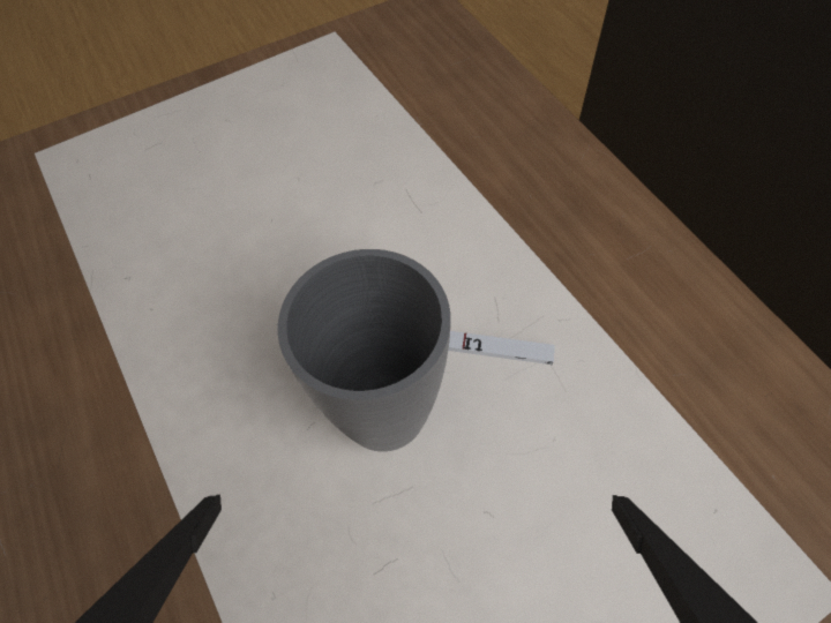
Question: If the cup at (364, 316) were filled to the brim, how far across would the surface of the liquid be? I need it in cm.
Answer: 7.2 cm.

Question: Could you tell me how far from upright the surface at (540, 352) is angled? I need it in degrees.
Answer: 90°.

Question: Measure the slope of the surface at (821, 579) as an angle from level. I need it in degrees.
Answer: 1°.

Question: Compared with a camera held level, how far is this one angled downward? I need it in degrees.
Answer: 59°.

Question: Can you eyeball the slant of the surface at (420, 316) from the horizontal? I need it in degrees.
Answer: 85°.

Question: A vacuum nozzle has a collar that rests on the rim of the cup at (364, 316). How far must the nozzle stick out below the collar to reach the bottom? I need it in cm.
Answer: 11.3 cm.

